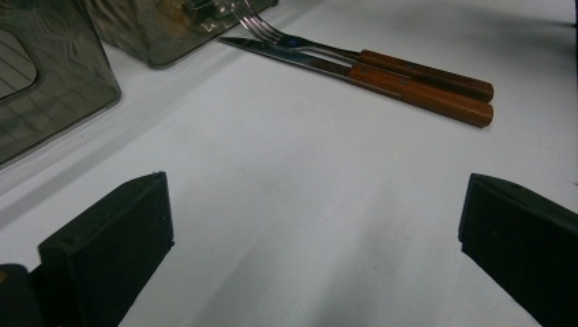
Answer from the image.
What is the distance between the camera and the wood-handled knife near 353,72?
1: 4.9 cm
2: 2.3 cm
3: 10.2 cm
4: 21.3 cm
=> 4: 21.3 cm
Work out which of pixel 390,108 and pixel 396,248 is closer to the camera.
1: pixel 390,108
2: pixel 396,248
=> 2: pixel 396,248
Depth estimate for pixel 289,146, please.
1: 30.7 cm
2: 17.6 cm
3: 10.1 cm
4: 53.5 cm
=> 2: 17.6 cm
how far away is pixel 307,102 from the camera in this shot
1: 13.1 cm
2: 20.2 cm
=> 2: 20.2 cm
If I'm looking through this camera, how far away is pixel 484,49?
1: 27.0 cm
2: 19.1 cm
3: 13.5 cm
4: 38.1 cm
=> 1: 27.0 cm
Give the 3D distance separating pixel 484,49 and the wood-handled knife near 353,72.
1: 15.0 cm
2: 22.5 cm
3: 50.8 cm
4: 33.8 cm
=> 1: 15.0 cm
